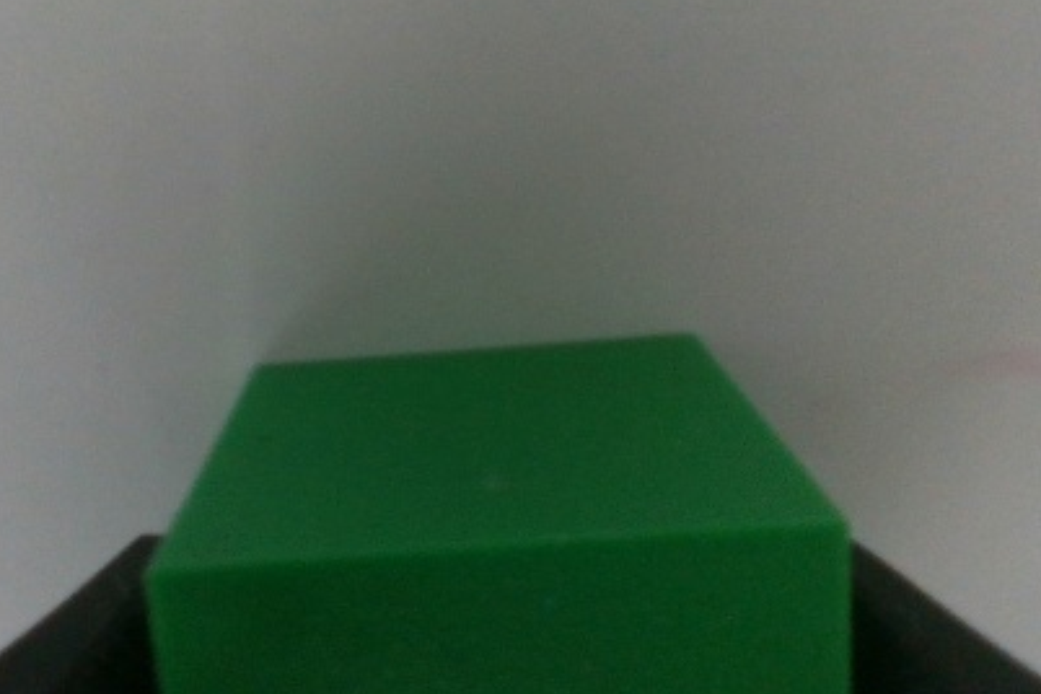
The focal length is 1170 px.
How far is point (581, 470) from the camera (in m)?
0.101
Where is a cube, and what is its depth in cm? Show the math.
Position in the image: (501, 568)
Edge pixels: (156, 556), (848, 556)
Size in the image = 848 - 156 = 692 px
Actual size: about 5.3 cm
Distance = focal length * actual size / size in the image = 1170 * 5.3 / 692 = 9.0 cm
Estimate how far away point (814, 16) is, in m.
0.124
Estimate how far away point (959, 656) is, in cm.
9.1
